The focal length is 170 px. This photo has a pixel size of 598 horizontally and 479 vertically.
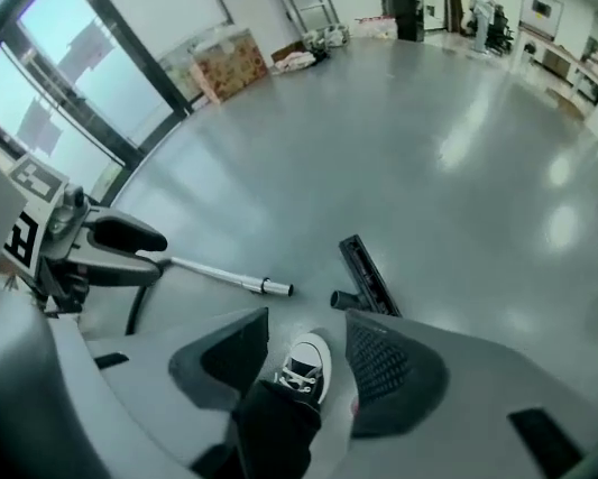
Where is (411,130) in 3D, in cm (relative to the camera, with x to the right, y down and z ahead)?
(39.6, -38.2, 46.2)

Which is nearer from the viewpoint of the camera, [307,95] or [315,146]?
[315,146]

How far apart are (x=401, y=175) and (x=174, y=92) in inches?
83.30

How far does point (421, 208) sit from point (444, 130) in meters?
0.375

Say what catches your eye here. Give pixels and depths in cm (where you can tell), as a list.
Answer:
- wand (224, 276): 46.3 cm
- window wall (84, 61)
- nozzle (366, 276): 32.7 cm

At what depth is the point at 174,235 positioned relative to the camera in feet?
2.137

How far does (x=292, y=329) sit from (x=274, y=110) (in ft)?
3.352

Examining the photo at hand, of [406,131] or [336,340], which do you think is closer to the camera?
[336,340]

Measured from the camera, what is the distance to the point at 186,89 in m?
1.215

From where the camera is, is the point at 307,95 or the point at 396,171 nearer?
the point at 396,171

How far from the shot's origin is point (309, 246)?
43.6cm

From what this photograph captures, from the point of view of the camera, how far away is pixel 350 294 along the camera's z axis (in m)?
0.338

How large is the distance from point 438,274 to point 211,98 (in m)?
2.080

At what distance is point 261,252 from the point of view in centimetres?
47.5

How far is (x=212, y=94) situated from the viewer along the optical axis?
3.801 ft

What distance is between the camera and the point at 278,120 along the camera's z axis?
28.69 inches

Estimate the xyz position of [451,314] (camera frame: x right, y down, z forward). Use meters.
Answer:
(0.317, 0.164, 0.267)

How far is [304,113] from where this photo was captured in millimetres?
685
